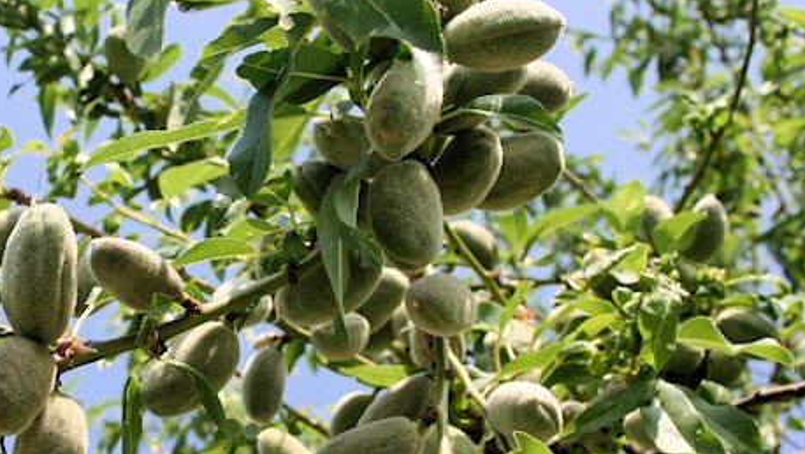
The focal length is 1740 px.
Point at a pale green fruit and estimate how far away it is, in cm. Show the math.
Pixel: (39, 273)
Edges: (36, 340), (44, 205)
Span in the image = sqrt((44 - 36)^2 + (340 - 205)^2) = 135 px
Real span: about 3.7 cm
Distance = focal length * real span / span in the image = 1740 * 3.7 / 135 = 47.7 cm
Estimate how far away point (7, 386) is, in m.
0.453
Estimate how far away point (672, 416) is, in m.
0.583
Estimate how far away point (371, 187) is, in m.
0.493
